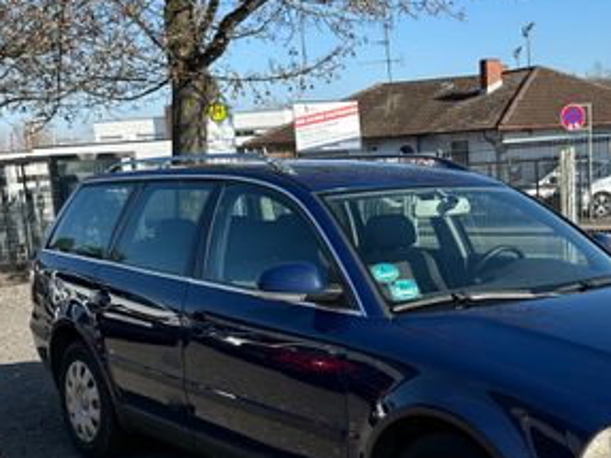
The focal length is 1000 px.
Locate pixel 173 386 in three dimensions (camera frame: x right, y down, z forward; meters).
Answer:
(-0.64, 0.77, 4.96)

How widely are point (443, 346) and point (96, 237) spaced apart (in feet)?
10.2

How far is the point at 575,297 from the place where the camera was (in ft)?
13.0

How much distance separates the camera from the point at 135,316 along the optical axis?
5267mm

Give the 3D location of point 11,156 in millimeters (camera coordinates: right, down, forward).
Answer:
(-5941, -1424, 21823)

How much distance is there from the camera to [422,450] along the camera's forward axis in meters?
3.40

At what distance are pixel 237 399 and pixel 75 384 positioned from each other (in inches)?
74.9

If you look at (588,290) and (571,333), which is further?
(588,290)

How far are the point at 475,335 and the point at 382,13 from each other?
12593 millimetres

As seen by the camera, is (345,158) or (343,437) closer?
(343,437)

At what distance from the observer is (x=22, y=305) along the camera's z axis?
44.9 ft

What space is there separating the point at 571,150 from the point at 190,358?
244 inches

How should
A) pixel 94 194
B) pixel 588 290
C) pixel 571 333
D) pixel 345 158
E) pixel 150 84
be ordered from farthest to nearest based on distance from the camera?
pixel 150 84 > pixel 94 194 > pixel 345 158 > pixel 588 290 > pixel 571 333

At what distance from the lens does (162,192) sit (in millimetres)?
5475

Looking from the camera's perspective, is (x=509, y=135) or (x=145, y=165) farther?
(x=509, y=135)

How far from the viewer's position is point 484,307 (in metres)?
3.79

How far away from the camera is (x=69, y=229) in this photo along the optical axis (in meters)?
6.52

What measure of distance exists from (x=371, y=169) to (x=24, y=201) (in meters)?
16.4

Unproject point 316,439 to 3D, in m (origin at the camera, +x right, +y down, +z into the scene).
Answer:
(0.04, 0.84, 3.95)

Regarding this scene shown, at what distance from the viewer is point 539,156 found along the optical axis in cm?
1248

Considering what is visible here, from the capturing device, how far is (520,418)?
3.05 metres

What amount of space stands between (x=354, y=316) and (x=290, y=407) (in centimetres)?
54

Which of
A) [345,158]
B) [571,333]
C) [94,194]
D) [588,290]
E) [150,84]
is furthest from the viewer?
[150,84]
